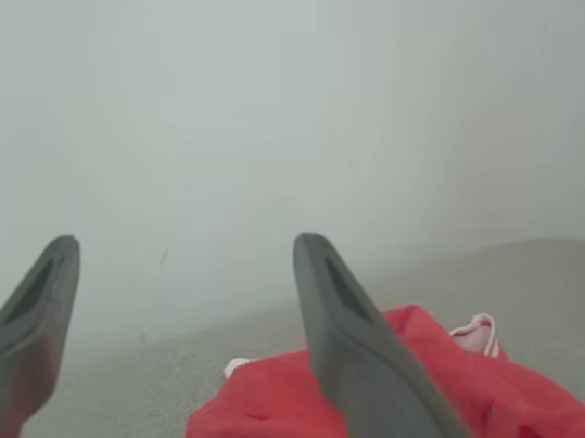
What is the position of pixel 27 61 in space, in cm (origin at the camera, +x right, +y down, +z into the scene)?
(-21.7, -13.3, 40.2)

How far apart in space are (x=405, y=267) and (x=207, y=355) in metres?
0.425

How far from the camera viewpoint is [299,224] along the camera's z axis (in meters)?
0.618

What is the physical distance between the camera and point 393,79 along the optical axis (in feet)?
2.062

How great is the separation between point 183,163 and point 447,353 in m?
0.356

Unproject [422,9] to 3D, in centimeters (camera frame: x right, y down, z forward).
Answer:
(14.0, -23.1, 62.0)

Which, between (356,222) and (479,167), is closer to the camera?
(356,222)

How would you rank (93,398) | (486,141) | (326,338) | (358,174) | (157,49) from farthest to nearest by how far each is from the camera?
(486,141), (358,174), (157,49), (93,398), (326,338)

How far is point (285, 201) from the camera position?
598 mm

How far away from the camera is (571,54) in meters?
0.786

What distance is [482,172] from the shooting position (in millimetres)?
763

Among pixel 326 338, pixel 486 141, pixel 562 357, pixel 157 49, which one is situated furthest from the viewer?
pixel 486 141

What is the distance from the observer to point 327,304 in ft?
0.298

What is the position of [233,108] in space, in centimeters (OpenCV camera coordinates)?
(-5.8, -11.0, 52.6)

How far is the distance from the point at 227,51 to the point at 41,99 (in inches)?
7.17

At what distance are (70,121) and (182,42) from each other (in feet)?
0.418

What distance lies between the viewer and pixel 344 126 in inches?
24.09

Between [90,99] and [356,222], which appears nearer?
[90,99]

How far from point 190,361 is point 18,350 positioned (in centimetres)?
30.1

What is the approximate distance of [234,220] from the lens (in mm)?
569

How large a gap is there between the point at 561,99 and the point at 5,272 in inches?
29.75

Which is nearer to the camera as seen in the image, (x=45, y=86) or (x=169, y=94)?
(x=45, y=86)

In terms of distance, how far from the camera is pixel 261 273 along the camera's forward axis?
0.611 meters
